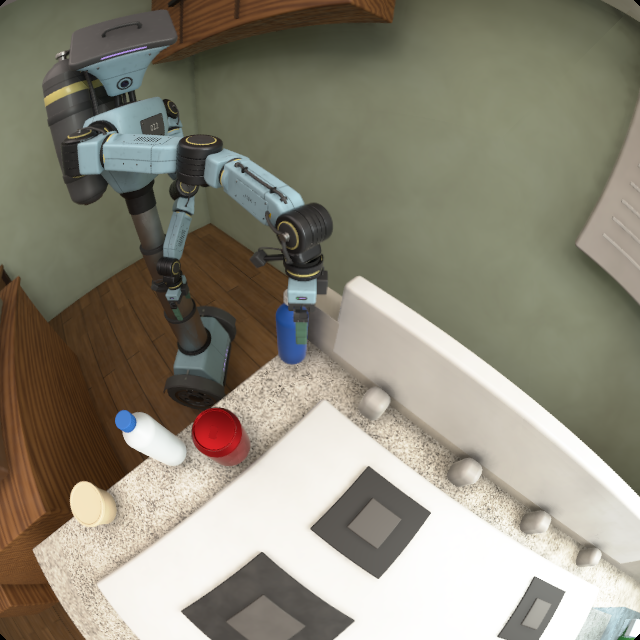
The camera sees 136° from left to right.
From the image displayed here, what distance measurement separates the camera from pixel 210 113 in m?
1.69

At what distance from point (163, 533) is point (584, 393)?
178.0 centimetres

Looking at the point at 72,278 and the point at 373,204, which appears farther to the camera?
the point at 72,278

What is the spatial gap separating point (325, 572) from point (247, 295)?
1.95 meters

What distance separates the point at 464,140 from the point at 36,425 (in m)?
2.04

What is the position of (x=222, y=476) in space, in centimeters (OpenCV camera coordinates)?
(-20.8, 33.3, 48.3)

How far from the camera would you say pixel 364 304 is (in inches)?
19.41

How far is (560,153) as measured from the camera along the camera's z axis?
0.55 meters

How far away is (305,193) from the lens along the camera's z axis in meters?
1.58

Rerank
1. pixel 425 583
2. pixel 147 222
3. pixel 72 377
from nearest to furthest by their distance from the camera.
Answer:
pixel 425 583
pixel 147 222
pixel 72 377

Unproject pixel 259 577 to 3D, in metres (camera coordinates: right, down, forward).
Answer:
(-0.112, 0.479, 0.330)

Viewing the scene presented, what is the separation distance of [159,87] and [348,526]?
2.89 m

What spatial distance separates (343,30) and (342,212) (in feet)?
3.42

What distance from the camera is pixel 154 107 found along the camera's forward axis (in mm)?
510

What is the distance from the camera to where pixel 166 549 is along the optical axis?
0.34 m

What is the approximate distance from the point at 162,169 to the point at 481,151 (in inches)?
42.27

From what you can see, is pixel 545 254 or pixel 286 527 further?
pixel 545 254

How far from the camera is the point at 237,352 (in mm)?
1742

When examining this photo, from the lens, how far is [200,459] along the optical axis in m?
0.50

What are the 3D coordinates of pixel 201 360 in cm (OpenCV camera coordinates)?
(-59.9, 20.5, 126.6)

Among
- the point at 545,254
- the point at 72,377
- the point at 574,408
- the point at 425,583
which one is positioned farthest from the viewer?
the point at 72,377

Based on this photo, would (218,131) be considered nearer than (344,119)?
No

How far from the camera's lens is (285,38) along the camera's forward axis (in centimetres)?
90.7
